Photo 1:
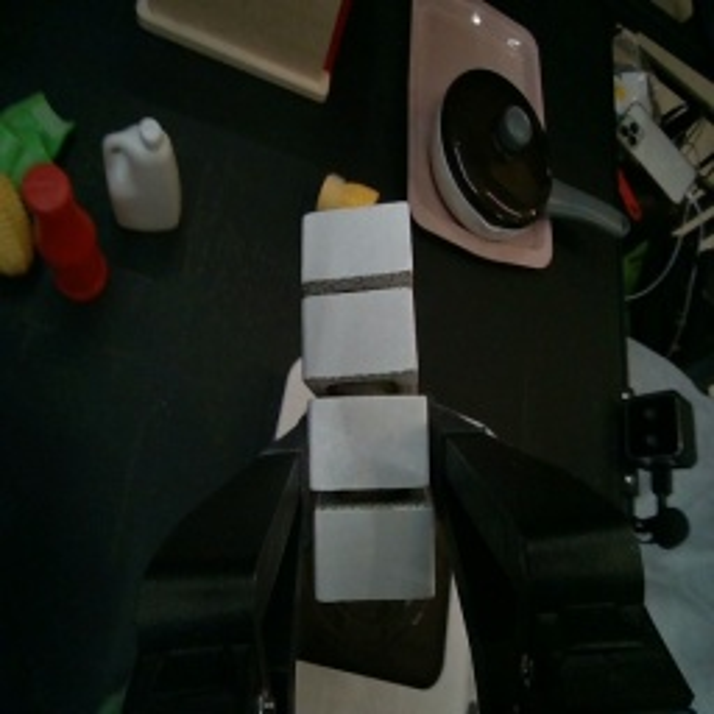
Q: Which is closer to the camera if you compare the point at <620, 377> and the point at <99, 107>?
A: The point at <99, 107>
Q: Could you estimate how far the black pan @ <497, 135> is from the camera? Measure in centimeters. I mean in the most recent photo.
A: 33.9 centimeters
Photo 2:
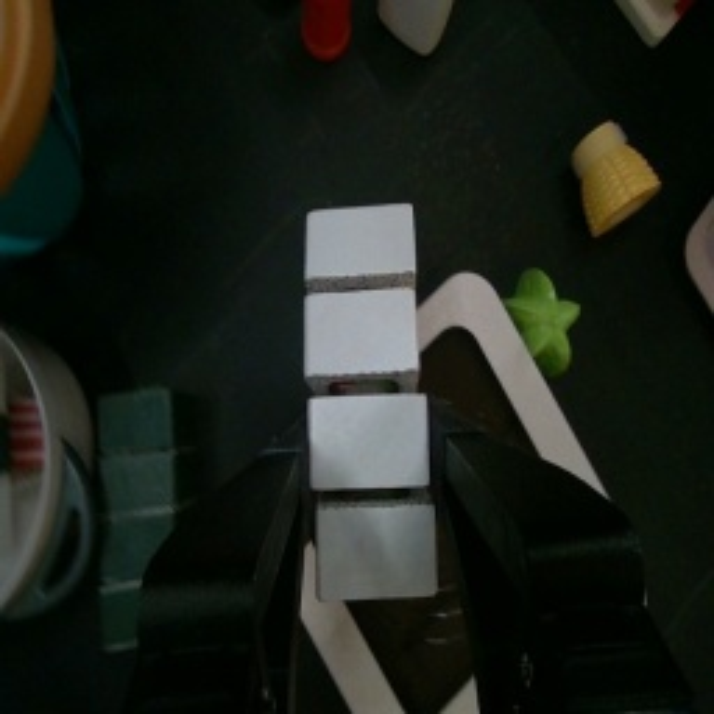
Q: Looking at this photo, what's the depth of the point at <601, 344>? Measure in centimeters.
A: 25.7 centimeters
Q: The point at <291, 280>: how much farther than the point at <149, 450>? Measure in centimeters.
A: 5.2 centimeters
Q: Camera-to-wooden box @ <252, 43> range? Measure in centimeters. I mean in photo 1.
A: 31.7 centimeters
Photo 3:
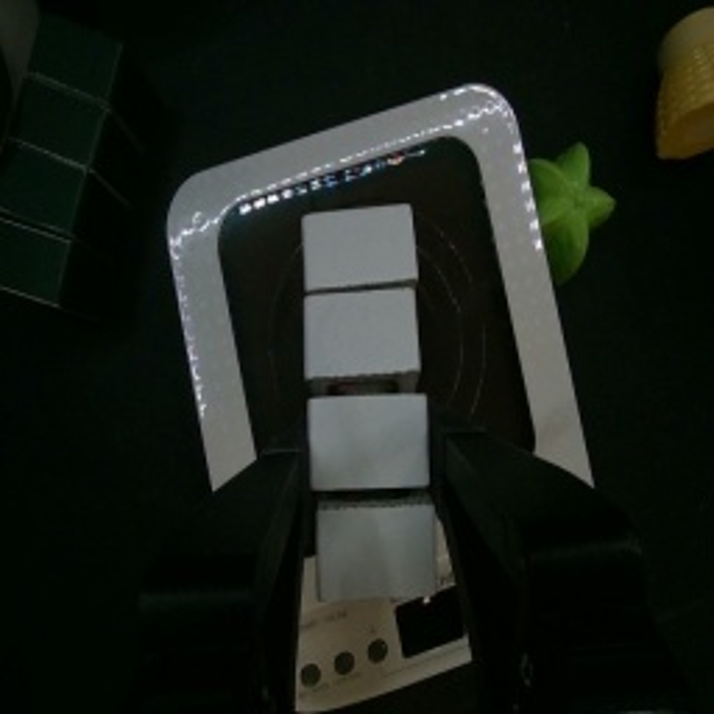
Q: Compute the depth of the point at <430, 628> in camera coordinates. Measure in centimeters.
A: 17.0 centimeters
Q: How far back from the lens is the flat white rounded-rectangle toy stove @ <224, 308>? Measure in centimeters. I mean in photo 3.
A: 17.4 centimeters
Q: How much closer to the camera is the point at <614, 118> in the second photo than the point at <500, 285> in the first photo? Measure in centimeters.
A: 9.7 centimeters
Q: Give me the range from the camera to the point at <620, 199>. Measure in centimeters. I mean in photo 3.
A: 21.4 centimeters
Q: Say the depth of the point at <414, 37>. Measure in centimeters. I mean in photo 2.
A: 25.0 centimeters
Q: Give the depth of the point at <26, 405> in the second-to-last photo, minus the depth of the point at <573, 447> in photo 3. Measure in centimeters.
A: 3.3 centimeters
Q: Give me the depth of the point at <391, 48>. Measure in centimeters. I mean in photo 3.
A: 21.8 centimeters
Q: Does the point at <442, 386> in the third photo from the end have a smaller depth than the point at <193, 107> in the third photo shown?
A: Nope
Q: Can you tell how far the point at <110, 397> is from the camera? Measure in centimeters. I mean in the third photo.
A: 21.0 centimeters
